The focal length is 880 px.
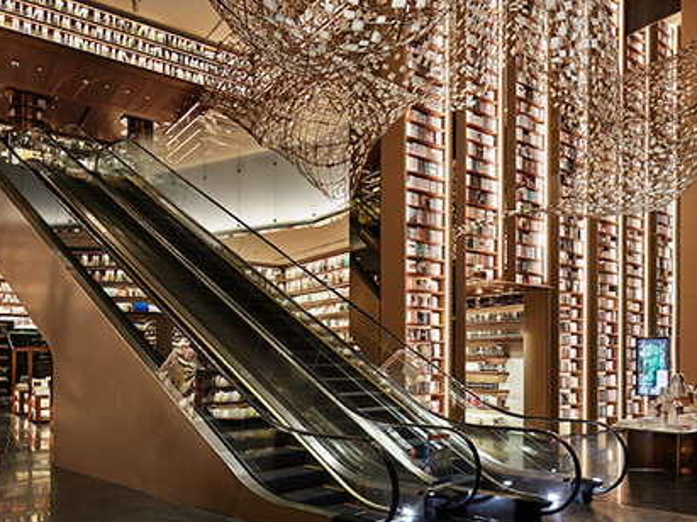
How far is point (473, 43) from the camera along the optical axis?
5335 mm

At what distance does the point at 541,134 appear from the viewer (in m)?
13.0

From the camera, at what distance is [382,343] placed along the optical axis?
9136 mm

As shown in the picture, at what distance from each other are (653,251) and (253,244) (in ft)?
25.5

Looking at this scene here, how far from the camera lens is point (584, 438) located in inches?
286

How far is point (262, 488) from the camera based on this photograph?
6.38 metres

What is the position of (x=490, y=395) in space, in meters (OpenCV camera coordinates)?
(2.18, 2.05, 13.51)

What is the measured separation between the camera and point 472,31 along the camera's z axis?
5.26 meters

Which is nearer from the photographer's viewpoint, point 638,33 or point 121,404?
point 121,404

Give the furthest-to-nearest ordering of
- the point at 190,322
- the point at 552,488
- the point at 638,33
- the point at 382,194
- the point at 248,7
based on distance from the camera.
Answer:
the point at 638,33
the point at 382,194
the point at 190,322
the point at 552,488
the point at 248,7

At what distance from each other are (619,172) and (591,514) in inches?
107

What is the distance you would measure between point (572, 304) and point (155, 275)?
6974 mm

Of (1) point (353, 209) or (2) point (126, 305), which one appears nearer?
(2) point (126, 305)

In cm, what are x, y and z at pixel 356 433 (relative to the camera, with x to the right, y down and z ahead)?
(8, 142, 739)

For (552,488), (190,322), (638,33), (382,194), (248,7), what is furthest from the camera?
(638,33)

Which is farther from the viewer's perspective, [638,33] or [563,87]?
[638,33]

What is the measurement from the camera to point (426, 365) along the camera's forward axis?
8819mm

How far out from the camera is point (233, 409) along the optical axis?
6.70 meters

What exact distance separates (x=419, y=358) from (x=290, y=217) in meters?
5.38

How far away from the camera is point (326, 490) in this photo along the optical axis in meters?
6.72

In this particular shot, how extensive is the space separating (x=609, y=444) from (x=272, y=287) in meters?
3.87

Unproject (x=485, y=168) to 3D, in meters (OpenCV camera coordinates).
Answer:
(1.92, -1.29, 12.12)

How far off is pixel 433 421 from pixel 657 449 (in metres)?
2.85
